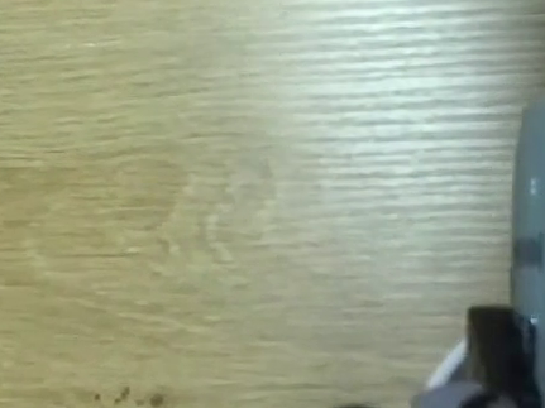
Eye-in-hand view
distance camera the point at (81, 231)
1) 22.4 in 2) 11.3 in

2

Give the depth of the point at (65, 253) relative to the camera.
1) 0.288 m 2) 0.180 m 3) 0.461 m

1

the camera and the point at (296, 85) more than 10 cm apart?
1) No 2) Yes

2

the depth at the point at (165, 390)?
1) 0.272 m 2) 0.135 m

1

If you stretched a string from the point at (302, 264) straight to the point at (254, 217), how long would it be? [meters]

0.020 m.

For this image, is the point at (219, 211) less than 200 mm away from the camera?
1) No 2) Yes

1

